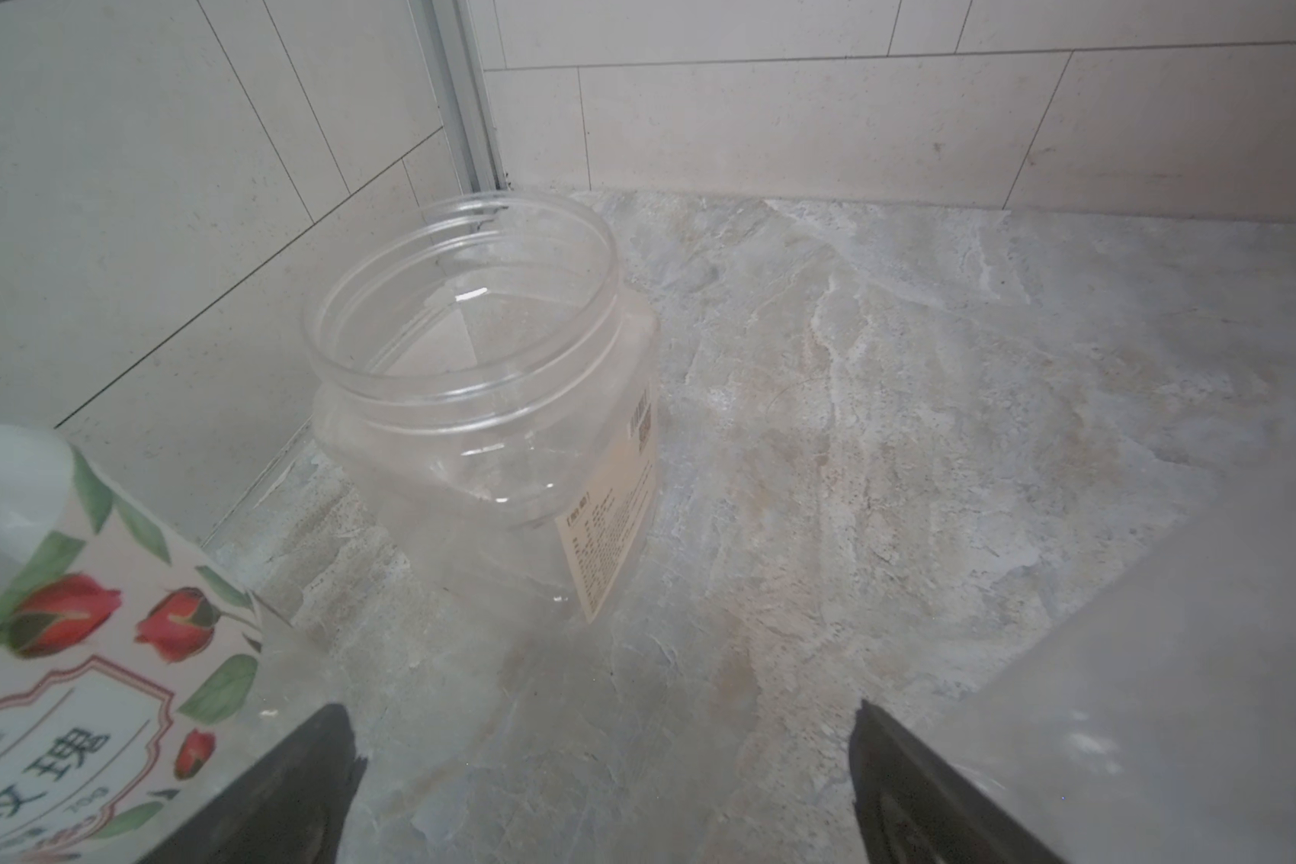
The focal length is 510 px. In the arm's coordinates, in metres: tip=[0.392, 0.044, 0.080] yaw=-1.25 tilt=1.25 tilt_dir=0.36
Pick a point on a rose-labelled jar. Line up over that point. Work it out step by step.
Rose-labelled jar: at (49, 647)
Going straight down, the gripper lands at: (628, 803)
Gap right in the image ≈ -0.095 m
Gap up in the image ≈ 0.006 m
Image right, in the arm's axes = (cos(yaw), sin(yaw)) = (cos(-1.25), sin(-1.25)) = (0.315, -0.949)
Image up, in the arm's axes = (-sin(yaw), cos(yaw)) = (0.949, 0.315)
Move = gap right × image right + gap up × image up = -0.095 × (0.315, -0.949) + 0.006 × (0.949, 0.315) = (-0.024, 0.092) m
New position = tip + move = (0.392, 0.044) + (-0.024, 0.092) = (0.368, 0.136) m
Length of the move = √((-0.024)² + 0.092²) = 0.095 m
Already lined up (within 0.02 m)? 0.095 ≥ 0.02, so no
